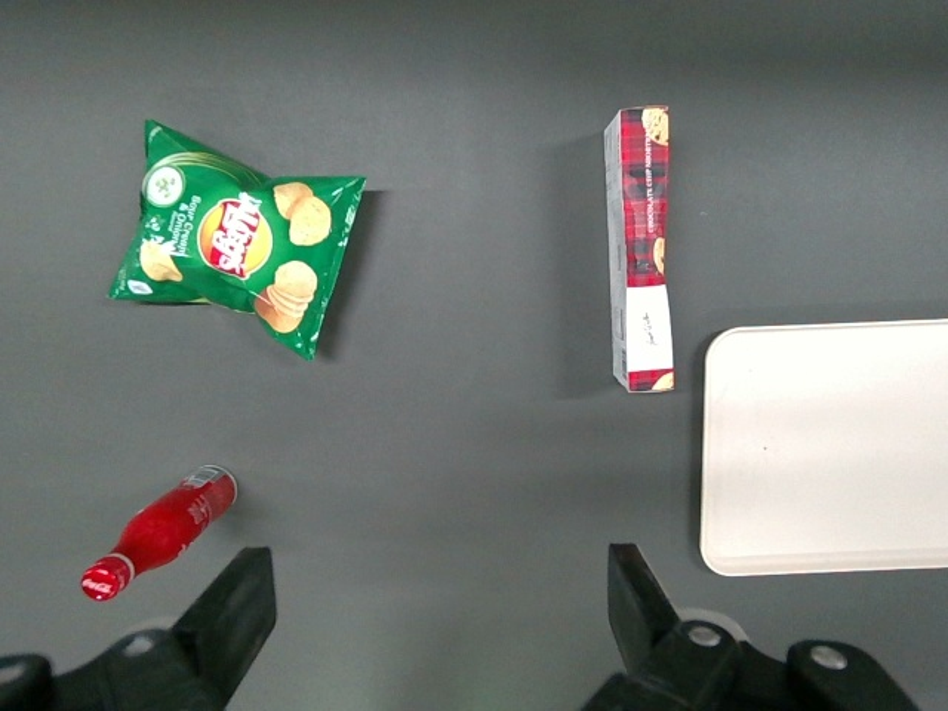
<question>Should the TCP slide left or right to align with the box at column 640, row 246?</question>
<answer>right</answer>
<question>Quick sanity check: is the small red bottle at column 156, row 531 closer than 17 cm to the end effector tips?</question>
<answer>No.</answer>
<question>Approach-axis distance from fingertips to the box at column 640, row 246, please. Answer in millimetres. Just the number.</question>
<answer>333</answer>
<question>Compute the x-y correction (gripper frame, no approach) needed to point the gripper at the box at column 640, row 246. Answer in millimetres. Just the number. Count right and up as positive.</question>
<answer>(149, 96)</answer>
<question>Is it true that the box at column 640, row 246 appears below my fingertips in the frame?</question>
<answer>No.</answer>
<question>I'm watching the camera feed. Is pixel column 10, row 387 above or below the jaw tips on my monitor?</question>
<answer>Above.</answer>
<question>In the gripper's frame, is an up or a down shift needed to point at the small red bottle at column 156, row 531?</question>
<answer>down</answer>
